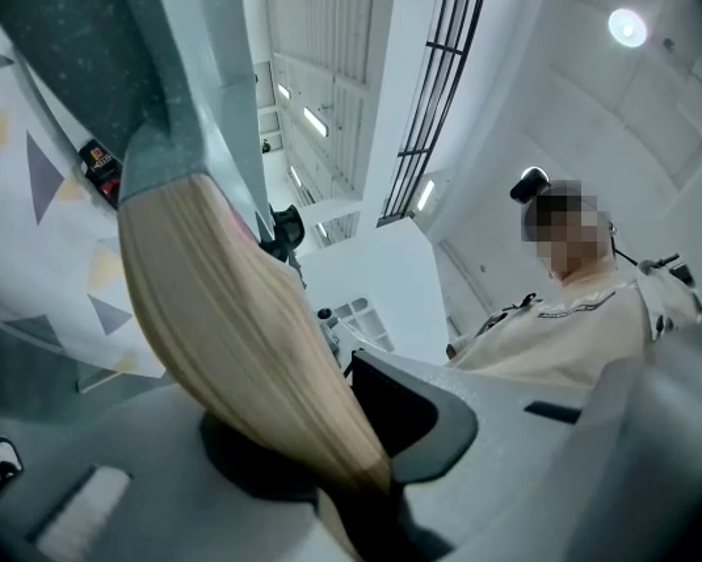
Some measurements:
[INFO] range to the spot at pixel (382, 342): 277 centimetres.
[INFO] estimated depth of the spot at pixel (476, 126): 251 centimetres.
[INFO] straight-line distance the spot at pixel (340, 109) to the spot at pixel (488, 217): 362 centimetres.
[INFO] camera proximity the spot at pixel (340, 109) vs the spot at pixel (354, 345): The spot at pixel (354, 345).
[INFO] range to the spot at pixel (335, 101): 243 centimetres.
